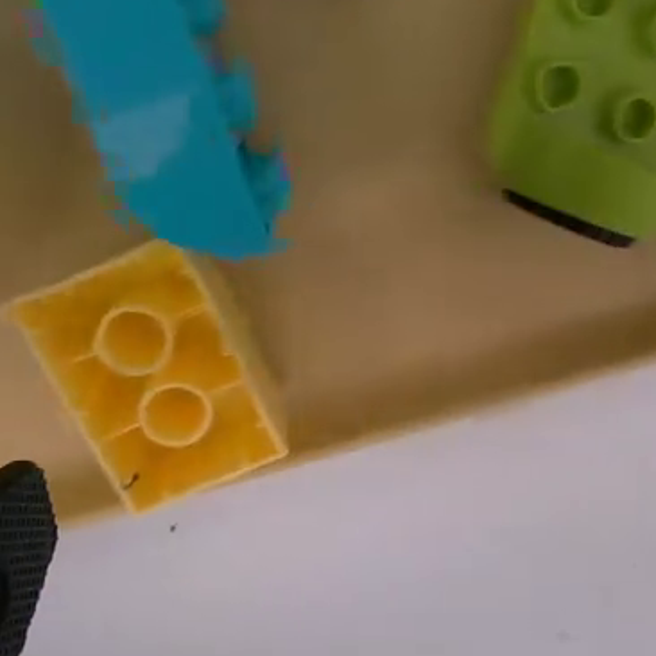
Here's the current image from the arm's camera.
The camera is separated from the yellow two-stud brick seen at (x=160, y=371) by 13.1 centimetres.
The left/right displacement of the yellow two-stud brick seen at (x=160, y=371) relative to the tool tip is 4.0 centimetres left.
